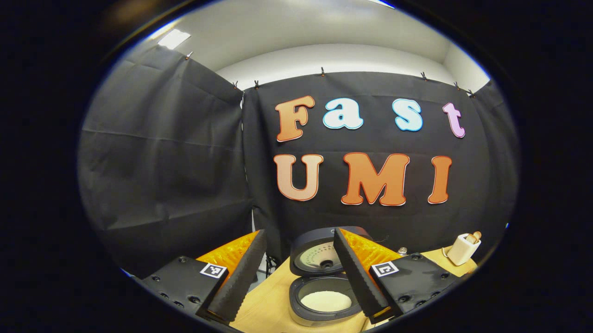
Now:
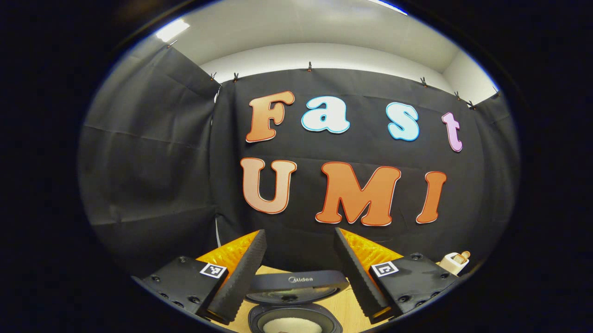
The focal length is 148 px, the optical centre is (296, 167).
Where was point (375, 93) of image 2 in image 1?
[382, 92]
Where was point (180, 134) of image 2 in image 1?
[217, 138]
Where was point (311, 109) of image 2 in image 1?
[329, 110]
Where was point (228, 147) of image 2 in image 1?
[260, 147]
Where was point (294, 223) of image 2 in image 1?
[323, 207]
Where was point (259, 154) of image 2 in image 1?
[290, 151]
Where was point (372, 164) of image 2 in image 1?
[384, 152]
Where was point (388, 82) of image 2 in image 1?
[392, 80]
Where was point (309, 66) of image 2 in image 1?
[322, 71]
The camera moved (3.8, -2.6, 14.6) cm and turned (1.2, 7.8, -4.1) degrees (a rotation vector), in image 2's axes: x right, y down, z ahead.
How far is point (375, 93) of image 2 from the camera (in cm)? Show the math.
Same point in image 1: (382, 92)
Lens distortion: too large to triangulate
Estimated depth ≈ 61.6 cm
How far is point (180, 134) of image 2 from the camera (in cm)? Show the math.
Same point in image 1: (217, 138)
Lens distortion: too large to triangulate
Estimated depth ≈ 58.4 cm
